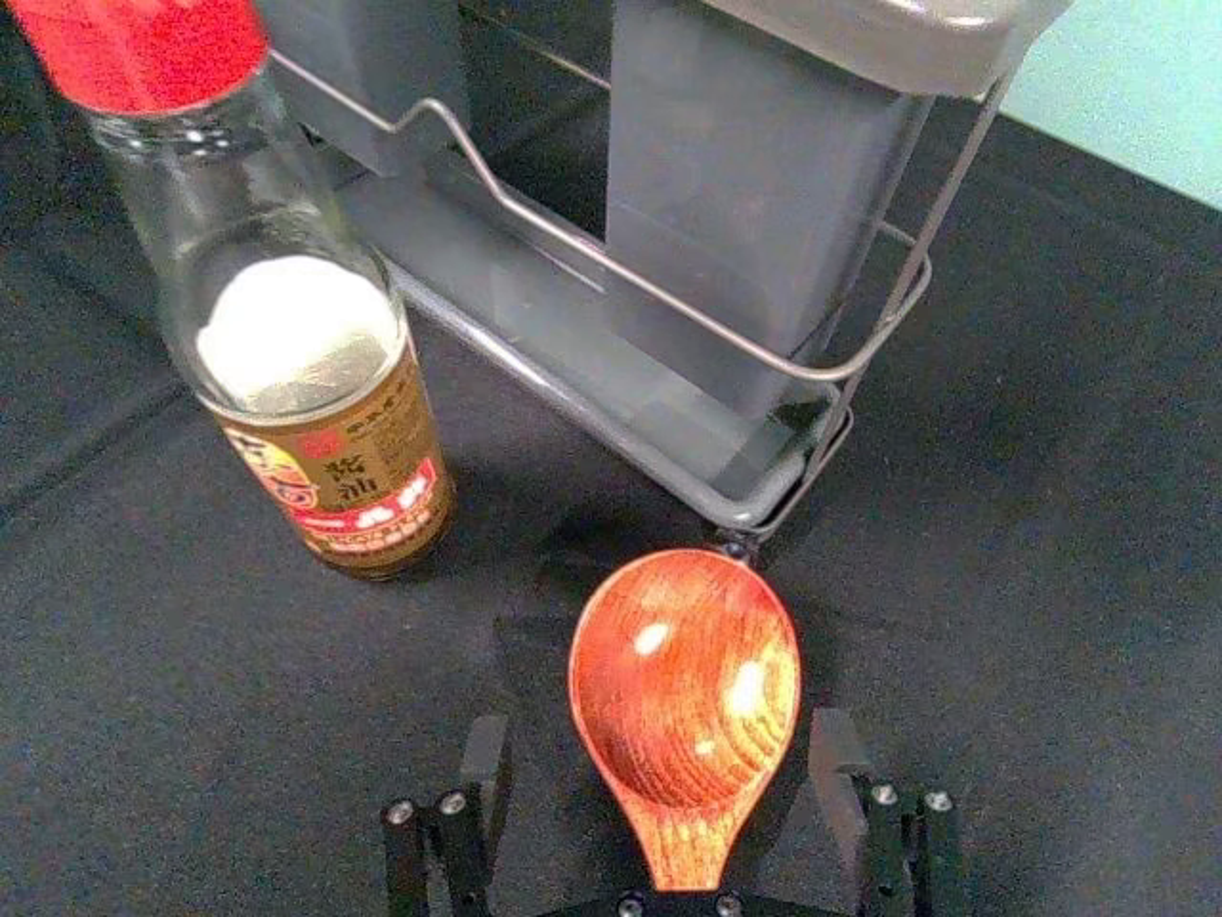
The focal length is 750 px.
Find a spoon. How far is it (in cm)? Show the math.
Position in the image: (688, 692)
Opposite edges: (627, 564), (752, 809)
Size in pixels = √((752 − 627)² + (809 − 564)²) = 275 px
Actual size ≈ 6.7 cm
Distance from the camera = focal length × actual size ÷ size in pixels = 750 × 6.7 ÷ 275 = 18.3 cm
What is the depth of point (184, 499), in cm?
23.3
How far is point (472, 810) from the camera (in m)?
0.128
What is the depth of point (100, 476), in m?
0.235
